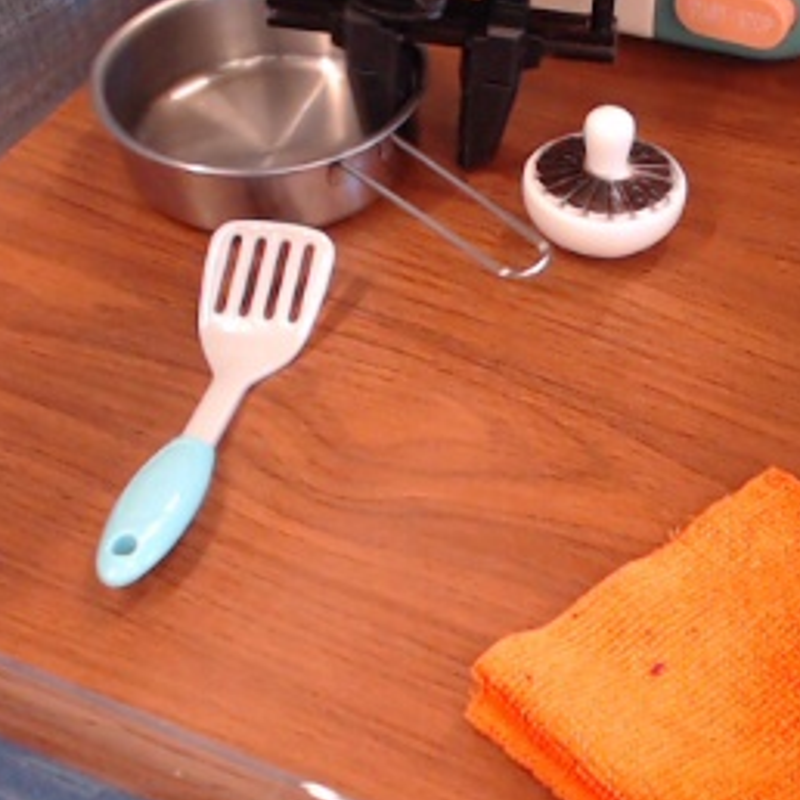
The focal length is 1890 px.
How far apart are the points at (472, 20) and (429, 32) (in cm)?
1.3
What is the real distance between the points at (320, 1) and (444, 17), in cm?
3.5
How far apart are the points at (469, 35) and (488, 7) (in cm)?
1.0
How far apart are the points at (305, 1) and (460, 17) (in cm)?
4.4
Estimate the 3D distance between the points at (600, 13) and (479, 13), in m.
0.035
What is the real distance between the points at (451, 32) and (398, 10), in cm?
1.6
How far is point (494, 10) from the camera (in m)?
0.539
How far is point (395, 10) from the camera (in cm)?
53.4
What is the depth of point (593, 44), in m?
0.537
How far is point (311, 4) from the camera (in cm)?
53.4
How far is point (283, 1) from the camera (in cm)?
53.4
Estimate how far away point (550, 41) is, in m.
0.538
